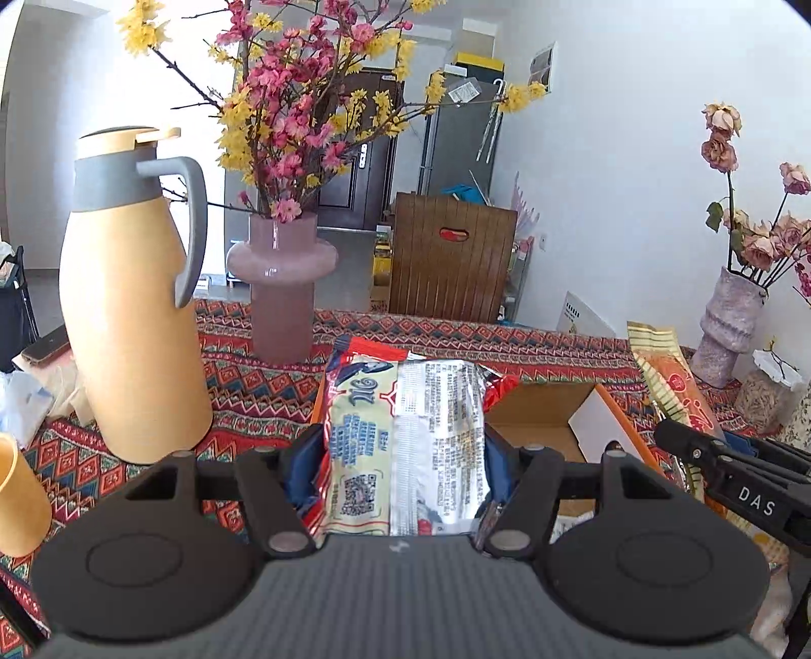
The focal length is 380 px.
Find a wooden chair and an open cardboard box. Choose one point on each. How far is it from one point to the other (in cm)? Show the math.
Wooden chair: at (451, 259), depth ≈ 119.5 cm
Open cardboard box: at (553, 411), depth ≈ 43.7 cm
Difference in the image plane ≈ 34.5 cm
Depth difference = 119.5 − 43.7 = 75.8 cm
Straight-line distance = √(difference in the image plane² + depth difference²) = √(34.5² + 75.8²) = 83.3 cm
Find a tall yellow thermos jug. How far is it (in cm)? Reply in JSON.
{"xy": [127, 304], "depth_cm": 24.6}
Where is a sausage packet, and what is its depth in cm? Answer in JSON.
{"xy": [674, 386], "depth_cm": 18.4}
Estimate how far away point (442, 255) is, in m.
1.19
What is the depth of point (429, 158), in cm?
278.2
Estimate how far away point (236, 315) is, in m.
0.62
